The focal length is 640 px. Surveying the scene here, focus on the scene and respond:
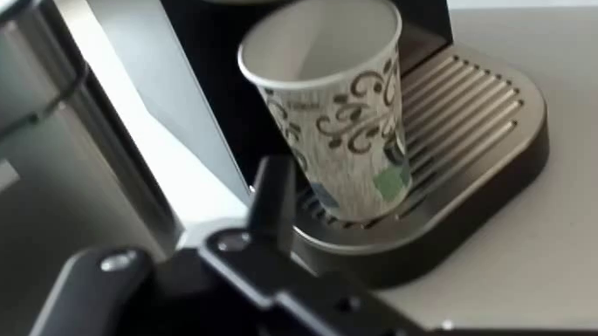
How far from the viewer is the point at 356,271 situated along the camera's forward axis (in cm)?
38.6

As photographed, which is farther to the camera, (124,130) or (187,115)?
(187,115)

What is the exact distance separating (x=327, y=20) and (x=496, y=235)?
17.2cm

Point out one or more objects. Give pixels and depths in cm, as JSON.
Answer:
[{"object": "cup", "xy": [336, 115], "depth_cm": 33.0}]

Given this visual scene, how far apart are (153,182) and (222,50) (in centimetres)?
9.5

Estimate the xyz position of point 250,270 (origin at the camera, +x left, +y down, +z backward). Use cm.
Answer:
(0.8, 1.7, -10.9)

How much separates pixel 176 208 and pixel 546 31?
34.5 centimetres

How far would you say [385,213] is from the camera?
38.6 cm

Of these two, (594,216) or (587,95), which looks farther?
(587,95)

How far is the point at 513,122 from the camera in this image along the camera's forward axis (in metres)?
0.41

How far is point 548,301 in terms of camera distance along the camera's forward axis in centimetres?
36.0

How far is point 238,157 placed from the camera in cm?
42.4

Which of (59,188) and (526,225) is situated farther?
(526,225)

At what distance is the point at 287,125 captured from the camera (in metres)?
0.34

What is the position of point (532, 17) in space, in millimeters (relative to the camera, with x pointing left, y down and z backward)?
(-213, -137, -560)

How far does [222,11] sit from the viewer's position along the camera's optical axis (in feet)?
1.20

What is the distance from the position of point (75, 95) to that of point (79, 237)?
0.08m

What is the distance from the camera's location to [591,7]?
54.4 centimetres
